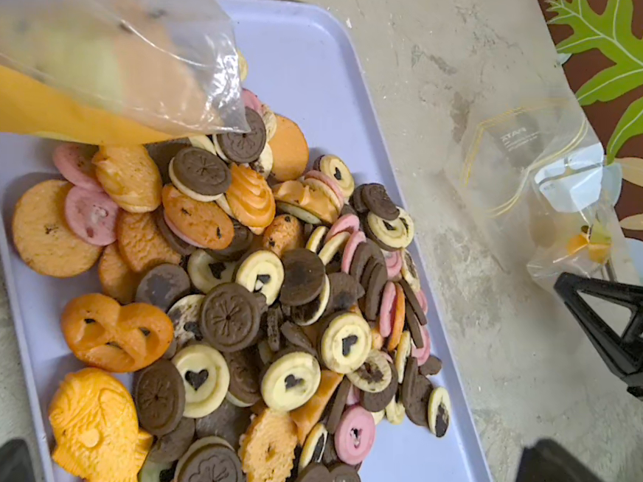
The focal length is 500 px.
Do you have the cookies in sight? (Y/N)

Y.

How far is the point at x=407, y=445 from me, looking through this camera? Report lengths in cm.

Approximately 34.8 centimeters.

